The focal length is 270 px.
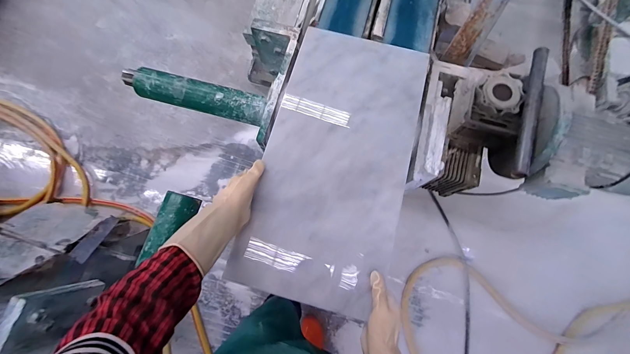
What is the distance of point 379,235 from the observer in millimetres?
514

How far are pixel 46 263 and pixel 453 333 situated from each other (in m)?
1.49

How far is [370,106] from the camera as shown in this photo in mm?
595

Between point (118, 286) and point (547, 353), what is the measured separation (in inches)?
63.42

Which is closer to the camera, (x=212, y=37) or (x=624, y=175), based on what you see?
(x=624, y=175)

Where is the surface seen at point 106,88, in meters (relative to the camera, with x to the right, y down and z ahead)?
(-1.031, -0.436, 1.319)

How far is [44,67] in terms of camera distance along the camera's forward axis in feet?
4.17

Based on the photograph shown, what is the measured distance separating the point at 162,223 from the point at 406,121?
1.959ft

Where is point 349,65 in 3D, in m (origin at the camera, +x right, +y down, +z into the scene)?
(0.079, -0.260, 0.621)

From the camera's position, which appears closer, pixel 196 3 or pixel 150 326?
pixel 150 326

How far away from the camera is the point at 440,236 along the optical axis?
121.3cm

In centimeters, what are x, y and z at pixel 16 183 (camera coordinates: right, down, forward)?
(-134.0, 2.9, 119.7)

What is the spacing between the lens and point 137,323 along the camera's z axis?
1.023ft

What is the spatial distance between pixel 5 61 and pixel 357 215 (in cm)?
177.0

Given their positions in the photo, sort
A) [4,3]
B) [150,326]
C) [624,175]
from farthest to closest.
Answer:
[4,3] → [624,175] → [150,326]

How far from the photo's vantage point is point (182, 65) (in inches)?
54.85

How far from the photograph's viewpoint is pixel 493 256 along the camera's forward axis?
5.053 feet

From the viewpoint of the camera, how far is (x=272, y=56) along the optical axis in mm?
798

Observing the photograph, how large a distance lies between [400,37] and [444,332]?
3.871 feet

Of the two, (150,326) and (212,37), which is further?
(212,37)

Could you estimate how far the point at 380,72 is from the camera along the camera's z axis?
2.005 feet

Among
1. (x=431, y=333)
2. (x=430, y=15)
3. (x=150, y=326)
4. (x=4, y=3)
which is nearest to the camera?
(x=150, y=326)

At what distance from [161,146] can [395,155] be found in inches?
46.51
